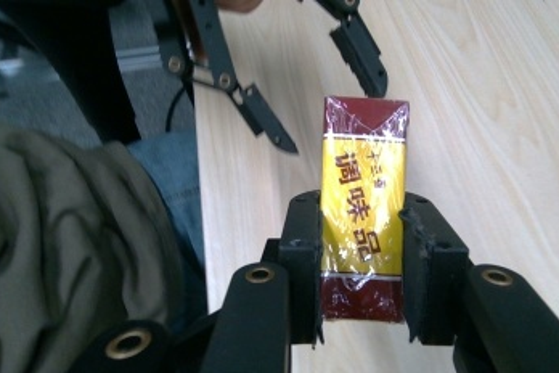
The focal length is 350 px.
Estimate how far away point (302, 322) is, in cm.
7.6
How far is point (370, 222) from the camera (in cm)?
9.3
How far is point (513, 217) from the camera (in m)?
0.244
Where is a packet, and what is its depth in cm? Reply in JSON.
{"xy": [367, 122], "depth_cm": 9.6}
